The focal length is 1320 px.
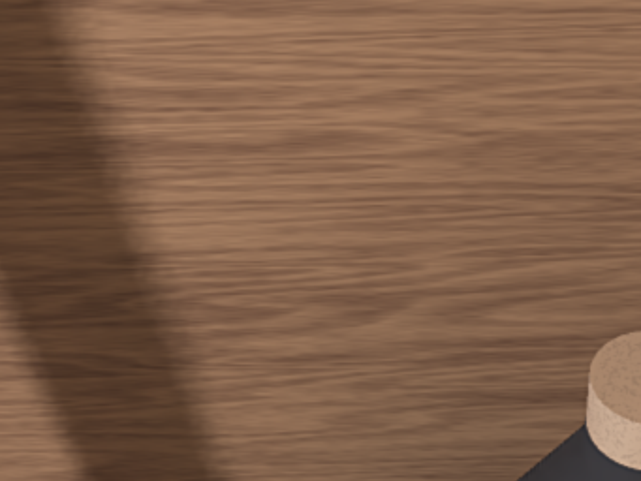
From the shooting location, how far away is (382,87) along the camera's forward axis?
14.69 inches

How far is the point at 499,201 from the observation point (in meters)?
0.398

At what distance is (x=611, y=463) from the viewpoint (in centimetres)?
30.1

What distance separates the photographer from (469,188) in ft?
1.296
